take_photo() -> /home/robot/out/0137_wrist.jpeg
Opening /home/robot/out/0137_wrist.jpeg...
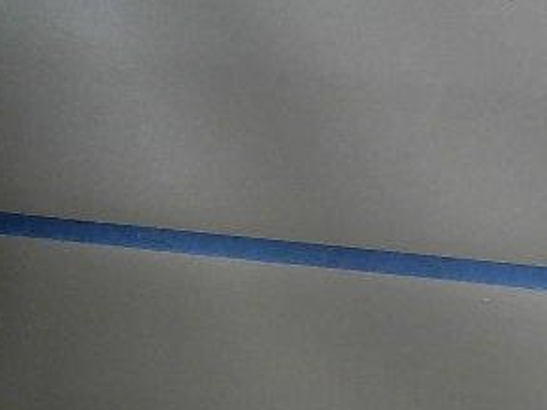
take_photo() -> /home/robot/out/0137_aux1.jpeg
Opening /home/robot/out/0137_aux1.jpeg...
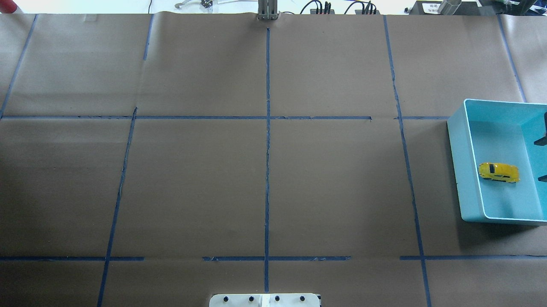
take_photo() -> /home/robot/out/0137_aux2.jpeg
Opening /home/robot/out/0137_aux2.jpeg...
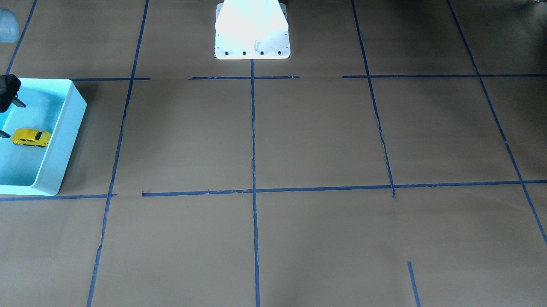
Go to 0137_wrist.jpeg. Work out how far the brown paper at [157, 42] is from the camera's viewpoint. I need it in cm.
40.7 centimetres
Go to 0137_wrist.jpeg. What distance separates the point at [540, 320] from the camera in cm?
35.9 centimetres
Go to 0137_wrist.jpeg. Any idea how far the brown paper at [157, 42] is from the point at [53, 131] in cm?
6.1 centimetres
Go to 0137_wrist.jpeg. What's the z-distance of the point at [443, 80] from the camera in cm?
38.3 centimetres
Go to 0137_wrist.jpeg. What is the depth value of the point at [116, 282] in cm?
39.3 centimetres
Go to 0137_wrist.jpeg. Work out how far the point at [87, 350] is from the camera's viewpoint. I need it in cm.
39.0 centimetres
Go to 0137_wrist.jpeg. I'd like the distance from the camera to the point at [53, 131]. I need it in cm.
40.9 centimetres
